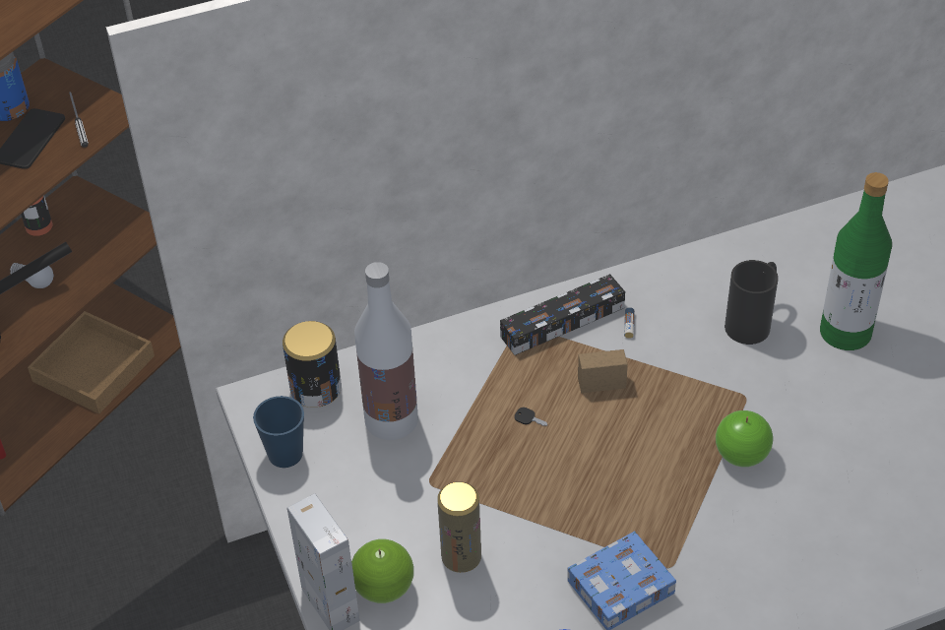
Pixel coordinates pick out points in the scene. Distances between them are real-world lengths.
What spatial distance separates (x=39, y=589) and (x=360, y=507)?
104.5 cm

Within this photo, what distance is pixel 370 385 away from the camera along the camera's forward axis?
2233 millimetres

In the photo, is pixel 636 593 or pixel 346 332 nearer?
pixel 636 593

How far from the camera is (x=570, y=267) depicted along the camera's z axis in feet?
9.526

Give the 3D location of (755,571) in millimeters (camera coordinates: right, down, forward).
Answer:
(368, 334, 2146)

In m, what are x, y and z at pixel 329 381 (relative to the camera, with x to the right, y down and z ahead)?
(-0.202, 0.094, 2.323)

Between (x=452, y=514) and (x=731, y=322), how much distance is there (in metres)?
0.579

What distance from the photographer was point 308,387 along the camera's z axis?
2.318 m

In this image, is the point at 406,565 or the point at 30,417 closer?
the point at 406,565

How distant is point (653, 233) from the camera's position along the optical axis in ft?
9.597

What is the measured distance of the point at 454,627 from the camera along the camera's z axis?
2.101 m

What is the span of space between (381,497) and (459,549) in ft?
0.577

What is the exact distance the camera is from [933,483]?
87.97 inches

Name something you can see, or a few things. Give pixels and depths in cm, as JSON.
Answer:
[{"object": "mug", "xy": [751, 301], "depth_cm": 234.9}, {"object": "can", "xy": [460, 527], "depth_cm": 207.8}]

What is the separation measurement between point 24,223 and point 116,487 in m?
0.545

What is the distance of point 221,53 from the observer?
2.307 meters

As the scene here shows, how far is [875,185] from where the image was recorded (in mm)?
2200

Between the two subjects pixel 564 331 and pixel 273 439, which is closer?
pixel 273 439
